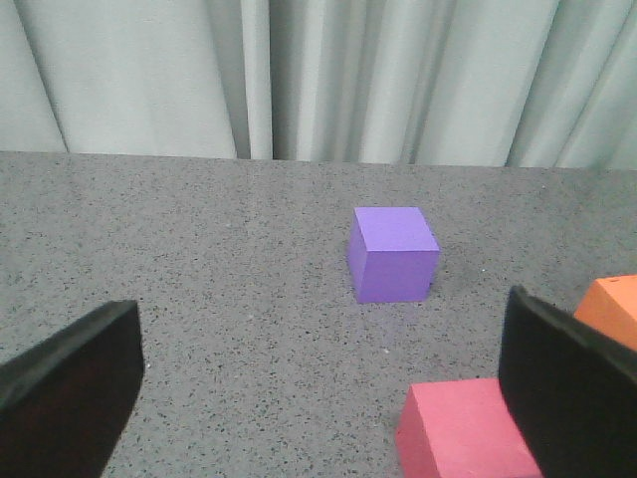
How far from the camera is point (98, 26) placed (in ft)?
1.666

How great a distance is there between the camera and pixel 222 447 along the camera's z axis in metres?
0.314

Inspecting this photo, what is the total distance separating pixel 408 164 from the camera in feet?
2.053

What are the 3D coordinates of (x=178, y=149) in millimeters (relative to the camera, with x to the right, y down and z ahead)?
(-170, -81, 590)

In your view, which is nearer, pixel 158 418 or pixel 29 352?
pixel 29 352

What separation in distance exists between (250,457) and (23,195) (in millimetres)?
368

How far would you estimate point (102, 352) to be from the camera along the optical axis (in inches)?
3.14

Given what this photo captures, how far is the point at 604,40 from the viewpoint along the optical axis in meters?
0.552

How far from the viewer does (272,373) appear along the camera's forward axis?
0.359 metres

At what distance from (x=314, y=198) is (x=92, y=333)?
1.541 feet

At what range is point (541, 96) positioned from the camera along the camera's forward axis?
60.6 cm

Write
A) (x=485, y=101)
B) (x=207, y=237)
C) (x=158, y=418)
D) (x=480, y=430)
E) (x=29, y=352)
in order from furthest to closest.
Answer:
(x=485, y=101), (x=207, y=237), (x=158, y=418), (x=480, y=430), (x=29, y=352)

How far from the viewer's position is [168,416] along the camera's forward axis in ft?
1.073

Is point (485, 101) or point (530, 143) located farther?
point (530, 143)

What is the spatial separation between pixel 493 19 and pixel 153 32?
0.365m

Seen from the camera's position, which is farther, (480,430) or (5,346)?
(5,346)

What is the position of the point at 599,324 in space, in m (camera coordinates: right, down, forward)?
(0.219, 0.084, 0.384)

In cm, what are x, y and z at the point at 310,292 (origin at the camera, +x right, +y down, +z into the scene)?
(-0.8, 6.6, 42.8)

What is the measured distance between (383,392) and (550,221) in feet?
1.021

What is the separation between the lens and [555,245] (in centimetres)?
51.3

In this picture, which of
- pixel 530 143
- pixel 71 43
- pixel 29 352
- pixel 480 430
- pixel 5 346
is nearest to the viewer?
pixel 29 352

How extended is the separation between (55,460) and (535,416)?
0.077 meters

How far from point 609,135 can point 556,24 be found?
0.176 meters
